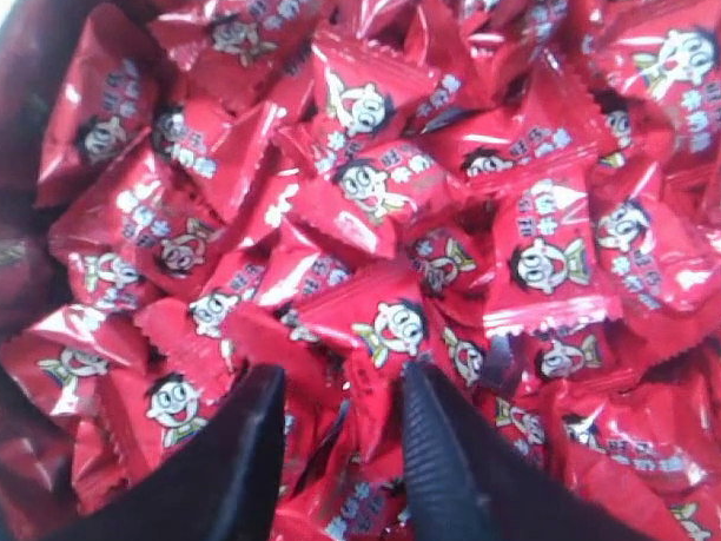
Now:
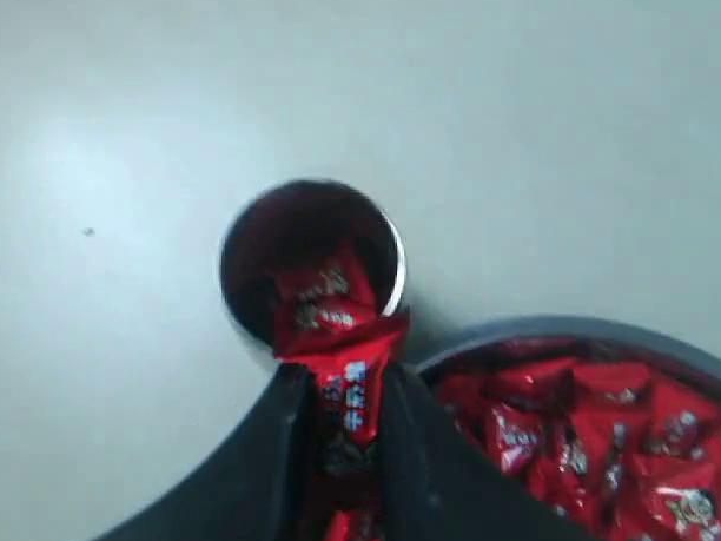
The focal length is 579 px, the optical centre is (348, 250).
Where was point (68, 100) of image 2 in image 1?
out of view
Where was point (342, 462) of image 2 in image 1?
moved
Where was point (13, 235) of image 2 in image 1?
out of view
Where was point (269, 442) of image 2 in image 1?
on the gripper
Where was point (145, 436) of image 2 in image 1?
out of view
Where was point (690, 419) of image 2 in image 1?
out of view
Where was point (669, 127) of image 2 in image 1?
out of view
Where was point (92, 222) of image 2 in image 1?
out of view
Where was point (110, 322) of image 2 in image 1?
out of view
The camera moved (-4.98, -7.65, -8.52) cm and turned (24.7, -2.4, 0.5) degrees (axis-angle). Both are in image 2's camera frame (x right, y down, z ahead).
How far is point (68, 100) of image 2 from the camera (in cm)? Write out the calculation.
Match in image 1: out of view, so can't triangulate
Depth by eye ≈ 32.6 cm
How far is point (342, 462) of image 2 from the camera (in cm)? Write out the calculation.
Match in image 1: it moved, so can't triangulate
Depth by eye ≈ 10.7 cm
